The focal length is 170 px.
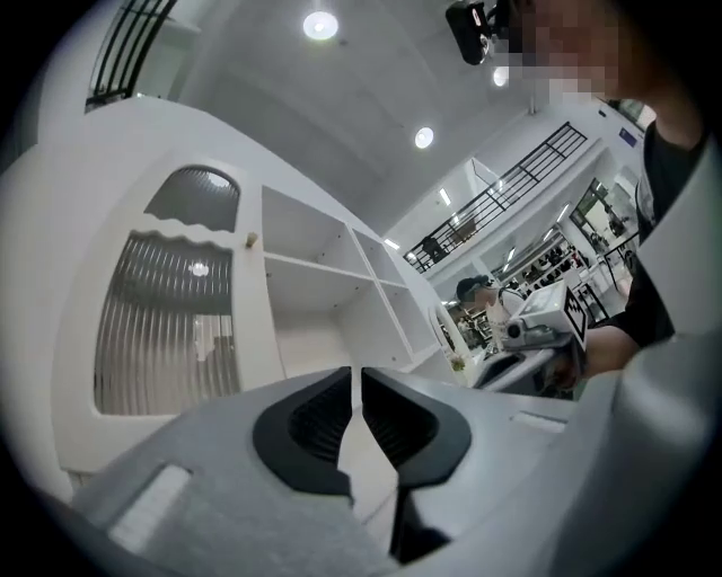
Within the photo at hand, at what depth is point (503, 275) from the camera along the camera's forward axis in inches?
194.80

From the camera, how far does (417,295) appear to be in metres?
1.79

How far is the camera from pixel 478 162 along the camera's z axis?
3.96 meters

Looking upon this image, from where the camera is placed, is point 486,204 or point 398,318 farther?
point 486,204

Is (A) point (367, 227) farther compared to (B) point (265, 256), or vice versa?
(A) point (367, 227)

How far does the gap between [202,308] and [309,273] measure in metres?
0.28

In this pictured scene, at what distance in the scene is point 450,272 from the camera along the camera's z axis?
411.7 centimetres

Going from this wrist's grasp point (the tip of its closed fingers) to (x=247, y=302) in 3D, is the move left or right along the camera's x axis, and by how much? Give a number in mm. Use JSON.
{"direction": "left", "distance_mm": 185}

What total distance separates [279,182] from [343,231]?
2.833 ft

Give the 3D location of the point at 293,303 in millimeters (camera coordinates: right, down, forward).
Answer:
(-218, 57, 542)

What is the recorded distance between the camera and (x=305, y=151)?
3611 millimetres

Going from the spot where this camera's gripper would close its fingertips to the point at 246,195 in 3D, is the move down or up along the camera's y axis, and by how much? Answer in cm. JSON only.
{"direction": "up", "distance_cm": 29.5}

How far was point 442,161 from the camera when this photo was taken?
4.26 m

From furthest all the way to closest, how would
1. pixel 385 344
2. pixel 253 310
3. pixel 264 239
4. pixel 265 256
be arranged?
1. pixel 264 239
2. pixel 385 344
3. pixel 265 256
4. pixel 253 310

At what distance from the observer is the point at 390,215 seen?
5.57m

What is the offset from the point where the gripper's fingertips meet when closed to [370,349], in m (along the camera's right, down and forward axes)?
(0.031, 0.178, 0.486)

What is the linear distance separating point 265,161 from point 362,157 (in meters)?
4.07

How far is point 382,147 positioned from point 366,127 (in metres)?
0.74

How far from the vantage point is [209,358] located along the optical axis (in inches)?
6.36

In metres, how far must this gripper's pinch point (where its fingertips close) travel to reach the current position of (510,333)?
0.20

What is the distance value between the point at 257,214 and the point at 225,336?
308mm

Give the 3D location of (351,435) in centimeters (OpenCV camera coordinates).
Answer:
(-2.7, 48.4, 44.7)

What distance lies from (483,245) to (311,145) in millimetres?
5042

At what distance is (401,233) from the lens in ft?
20.70

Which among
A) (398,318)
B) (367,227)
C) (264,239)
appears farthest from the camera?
(367,227)

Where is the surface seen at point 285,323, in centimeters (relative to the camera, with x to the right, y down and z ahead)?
(-24.6, 12.6, 53.6)

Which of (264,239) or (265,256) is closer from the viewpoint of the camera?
(265,256)
